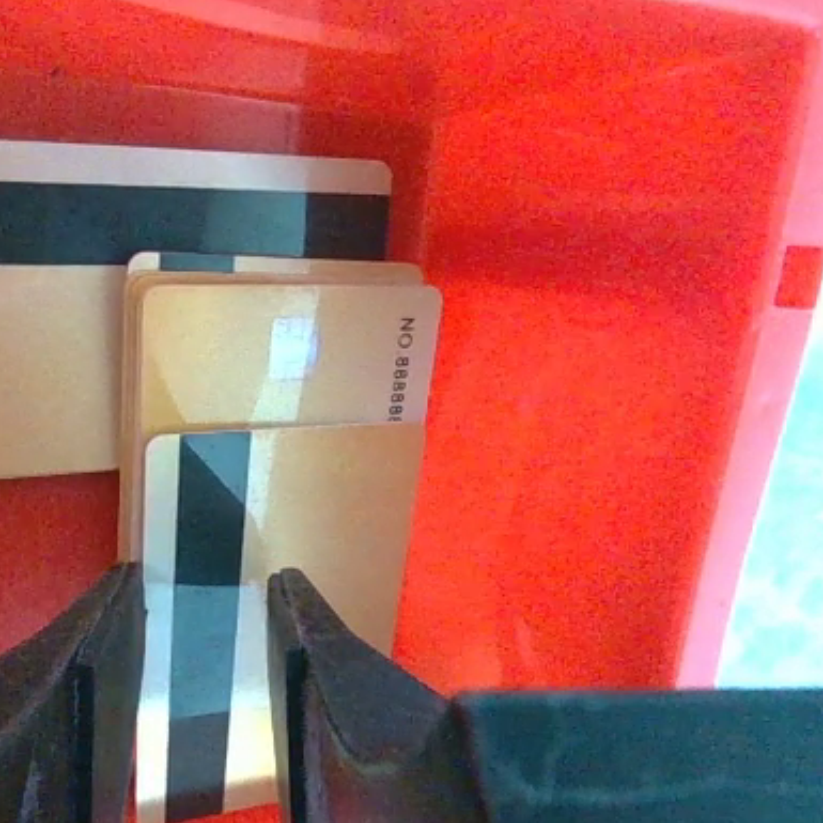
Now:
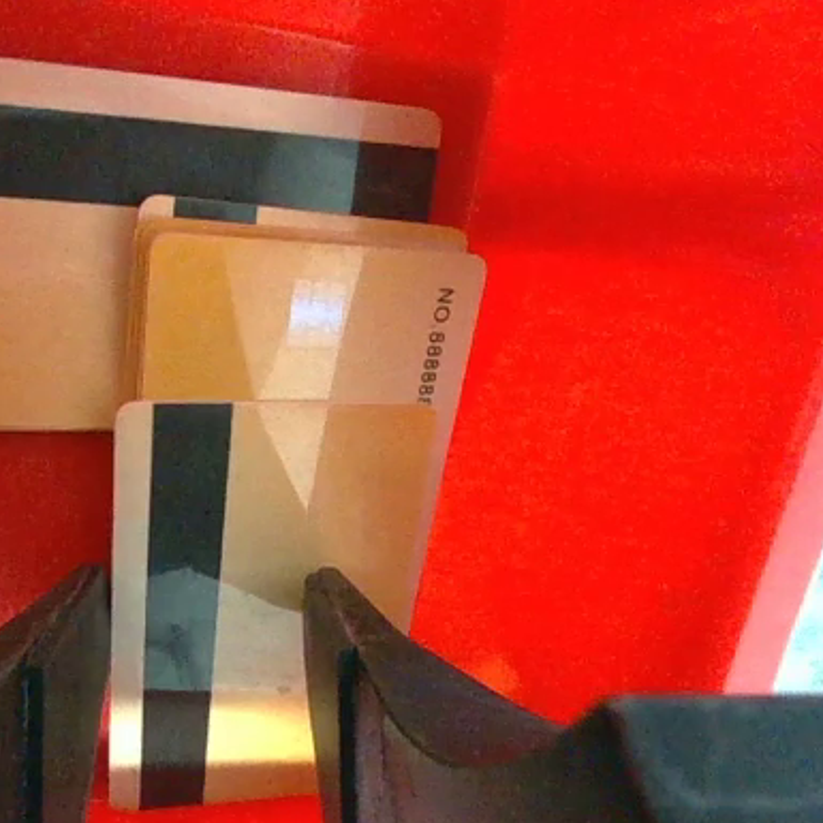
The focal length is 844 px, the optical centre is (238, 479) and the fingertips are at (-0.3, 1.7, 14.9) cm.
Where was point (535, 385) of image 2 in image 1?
[492, 402]
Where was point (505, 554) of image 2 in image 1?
[480, 557]
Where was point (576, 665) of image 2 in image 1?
[551, 652]
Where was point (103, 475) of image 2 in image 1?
[104, 512]
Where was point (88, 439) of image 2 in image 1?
[88, 480]
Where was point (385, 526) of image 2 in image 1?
[370, 538]
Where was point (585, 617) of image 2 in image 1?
[555, 611]
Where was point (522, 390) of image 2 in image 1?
[481, 406]
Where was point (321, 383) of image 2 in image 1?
[303, 411]
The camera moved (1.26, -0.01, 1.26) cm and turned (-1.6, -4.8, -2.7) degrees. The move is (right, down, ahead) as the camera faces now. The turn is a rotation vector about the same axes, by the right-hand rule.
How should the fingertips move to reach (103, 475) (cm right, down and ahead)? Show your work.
In image 1: (104, 512)
Lens distortion: small
Without the rotation = (104, 512) rotated by (1.6, 4.8, 2.7) degrees = (175, 484)
Shift in x = 175 - 103 = 72 px
Pixels from centre = 175 - 238 = -63 px
Depth = (focal length * move right - pixels from centre * move ahead) / shift = (844 * 1.26 - (-63) * 1.26) / 72 = (1063.44 - (-79.38)) / 72 = 1142.82 / 72 = 15.9 cm
Right of the camera = (x - centre x) * depth / focal length = (103 - 238) * 15.9 / 844 = -2.5 cm
Down from the camera = (y - centre y) * depth / focal length = (475 - 479) * 15.9 / 844 = -0.1 cm
From the fingertips = (right, down, depth) - fingertips = (-2.5, -0.1, 15.9) - (-0.3, 1.7, 14.9) = (-2.2, -1.8, 1.0) cm
Between the fingers? no
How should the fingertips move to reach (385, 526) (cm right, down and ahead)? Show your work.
In image 1: (370, 538)
Lens distortion: small
Without the rotation = (370, 538) rotated by (1.6, 4.8, 2.7) degrees = (441, 523)
Shift in x = 441 - 385 = 56 px
Pixels from centre = 441 - 238 = 203 px
Depth = (focal length * move right - pixels from centre * move ahead) / shift = (844 * 1.26 - 203 * 1.26) / 56 = (1063.44 - 255.78) / 56 = 807.66 / 56 = 14.4 cm
Right of the camera = (x - centre x) * depth / focal length = (385 - 238) * 14.4 / 844 = 2.5 cm
Down from the camera = (y - centre y) * depth / focal length = (526 - 479) * 14.4 / 844 = 0.8 cm
From the fingertips = (right, down, depth) - fingertips = (2.5, 0.8, 14.4) - (-0.3, 1.7, 14.9) = (2.8, -0.9, -0.5) cm
Between the fingers? maybe
